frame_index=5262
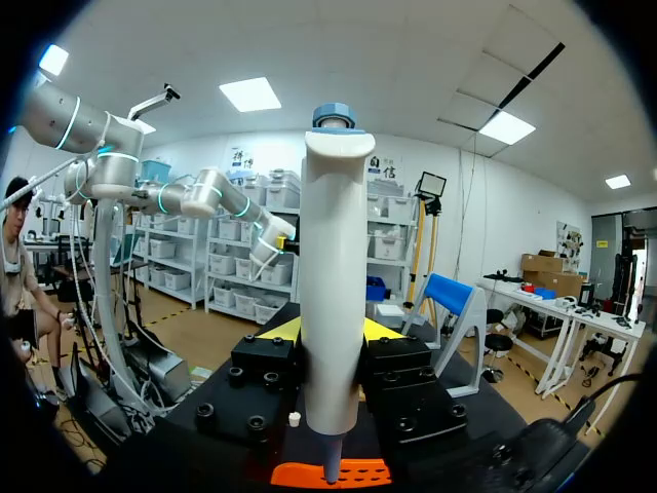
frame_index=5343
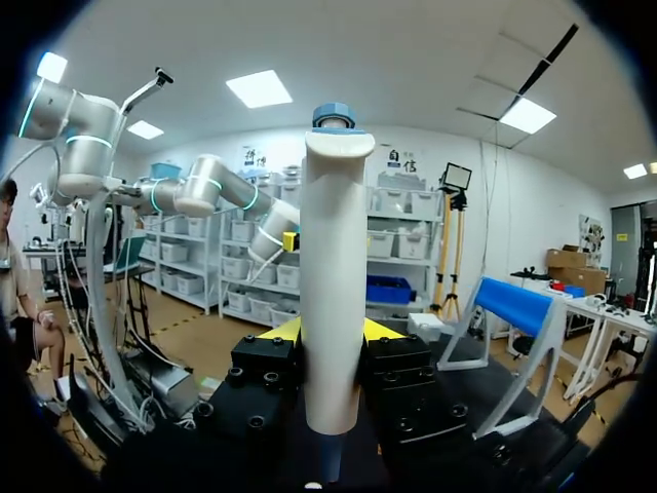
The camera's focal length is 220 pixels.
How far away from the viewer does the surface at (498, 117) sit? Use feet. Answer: ~5 ft
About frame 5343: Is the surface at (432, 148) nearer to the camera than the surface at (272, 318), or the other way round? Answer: The surface at (272, 318)
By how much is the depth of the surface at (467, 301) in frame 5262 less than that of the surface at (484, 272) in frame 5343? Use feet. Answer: 6 ft
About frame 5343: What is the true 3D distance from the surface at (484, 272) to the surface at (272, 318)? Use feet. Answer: ~9 ft
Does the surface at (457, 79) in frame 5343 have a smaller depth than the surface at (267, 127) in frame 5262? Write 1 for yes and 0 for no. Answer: 1
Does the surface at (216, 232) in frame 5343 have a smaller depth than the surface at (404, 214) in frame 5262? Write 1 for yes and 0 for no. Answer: 0
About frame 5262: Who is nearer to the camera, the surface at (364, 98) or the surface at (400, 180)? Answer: The surface at (364, 98)
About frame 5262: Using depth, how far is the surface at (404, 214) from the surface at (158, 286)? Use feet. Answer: ~12 ft
